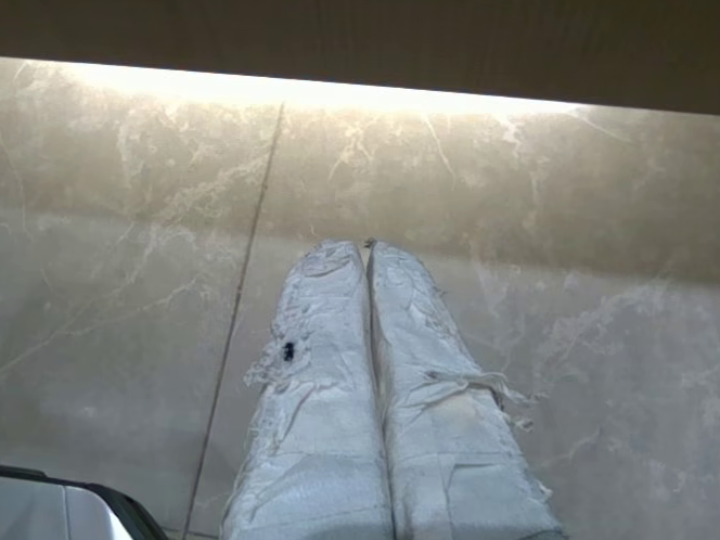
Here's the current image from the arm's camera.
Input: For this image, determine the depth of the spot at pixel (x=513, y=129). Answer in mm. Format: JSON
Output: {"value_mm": 823}
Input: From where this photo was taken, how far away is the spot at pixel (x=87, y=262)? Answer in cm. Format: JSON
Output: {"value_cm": 78.5}
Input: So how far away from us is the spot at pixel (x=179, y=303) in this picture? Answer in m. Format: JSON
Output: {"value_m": 0.760}
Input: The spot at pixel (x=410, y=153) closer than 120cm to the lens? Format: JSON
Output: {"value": true}
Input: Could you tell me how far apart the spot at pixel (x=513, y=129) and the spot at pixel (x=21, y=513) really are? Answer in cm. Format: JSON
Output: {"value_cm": 63.5}
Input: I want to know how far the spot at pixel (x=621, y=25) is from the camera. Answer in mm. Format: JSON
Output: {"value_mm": 514}
